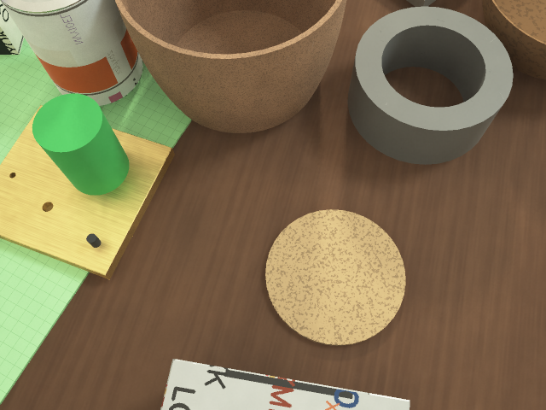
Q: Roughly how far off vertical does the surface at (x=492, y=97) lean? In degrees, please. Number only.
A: 90
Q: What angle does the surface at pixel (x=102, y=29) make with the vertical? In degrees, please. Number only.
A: 0
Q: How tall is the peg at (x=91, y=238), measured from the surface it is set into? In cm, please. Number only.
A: 1
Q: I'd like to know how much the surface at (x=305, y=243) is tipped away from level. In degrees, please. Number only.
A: 0
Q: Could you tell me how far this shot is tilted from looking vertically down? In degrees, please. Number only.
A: 25
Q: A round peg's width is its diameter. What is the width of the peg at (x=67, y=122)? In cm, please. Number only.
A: 4
